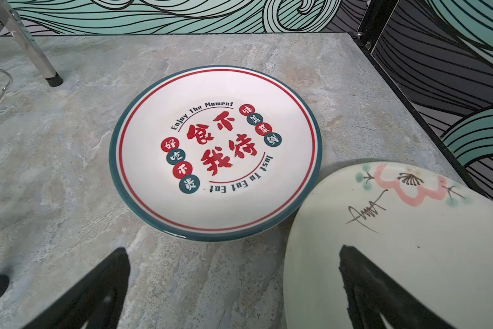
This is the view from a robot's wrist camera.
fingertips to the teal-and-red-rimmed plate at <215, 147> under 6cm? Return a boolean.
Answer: false
